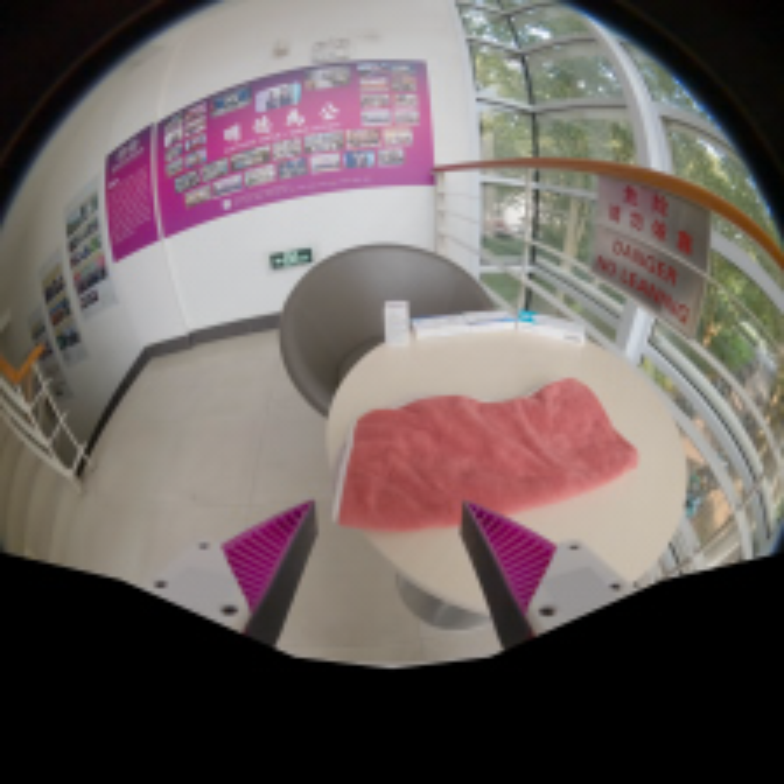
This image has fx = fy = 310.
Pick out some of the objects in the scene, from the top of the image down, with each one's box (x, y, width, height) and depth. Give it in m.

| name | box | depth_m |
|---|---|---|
| gray chair | [280, 245, 217, 171] | 1.090 |
| green exit sign | [270, 248, 45, 22] | 2.116 |
| white small box | [385, 301, 25, 45] | 0.535 |
| white small box | [518, 312, 66, 34] | 0.587 |
| white small box | [466, 312, 48, 20] | 0.604 |
| white small box | [413, 315, 56, 25] | 0.594 |
| red towel | [340, 378, 297, 150] | 0.331 |

